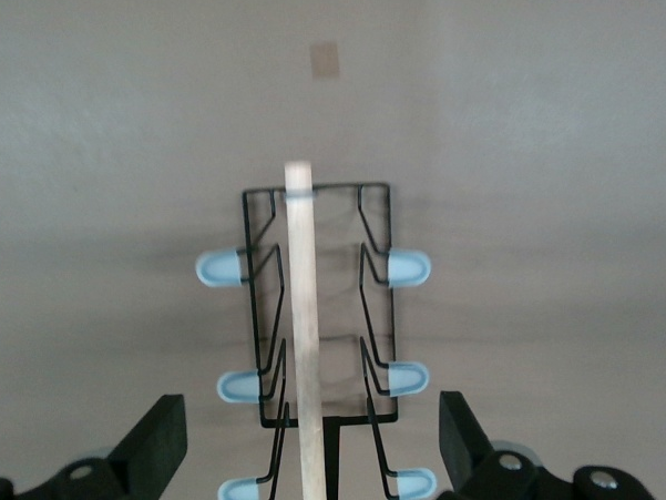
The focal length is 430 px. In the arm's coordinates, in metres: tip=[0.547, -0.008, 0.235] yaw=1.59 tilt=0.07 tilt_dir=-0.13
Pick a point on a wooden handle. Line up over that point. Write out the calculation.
Wooden handle: pixel (304, 323)
Spot straight below the gripper: (332, 265)
Error right in the image ≈ -0.010 m
Error up in the image ≈ 0.005 m (as if seen from straight overhead; perspective puts the point's pixel below the landing spot)
Image right, in the arm's axes = (cos(yaw), sin(yaw)) = (cos(1.59), sin(1.59)) = (-0.019, 1.000)
Image up, in the arm's axes = (-sin(yaw), cos(yaw)) = (-1.000, -0.019)
Move = error right · image right + error up · image up = -0.010 · (-0.019, 1.000) + 0.005 · (-1.000, -0.019) = (-0.005, -0.010) m
Target = tip + move = (0.547, -0.008) + (-0.005, -0.010) = (0.542, -0.018) m
Length of the move = √((-0.005)² + (-0.010)²) = 0.011 m
Already lined up (within 0.02 m)? 0.011 < 0.02, so yes
